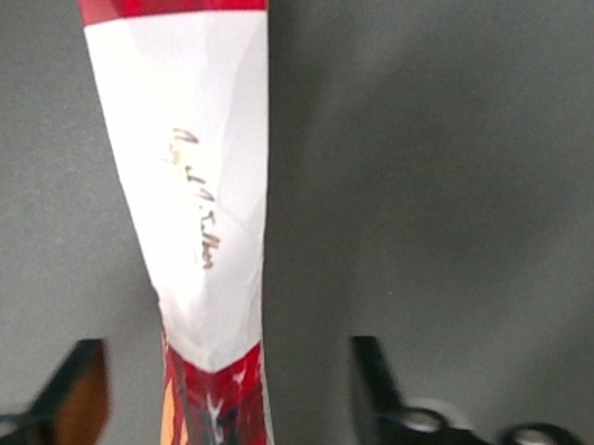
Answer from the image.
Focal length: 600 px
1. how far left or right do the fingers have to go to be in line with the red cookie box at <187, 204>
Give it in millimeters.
Around 5 mm left.
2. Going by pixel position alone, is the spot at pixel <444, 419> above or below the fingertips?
The spot at pixel <444, 419> appears below the fingertips in the photo.
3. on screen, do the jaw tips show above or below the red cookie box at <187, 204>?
The jaw tips appear below the red cookie box at <187, 204> in the photo.
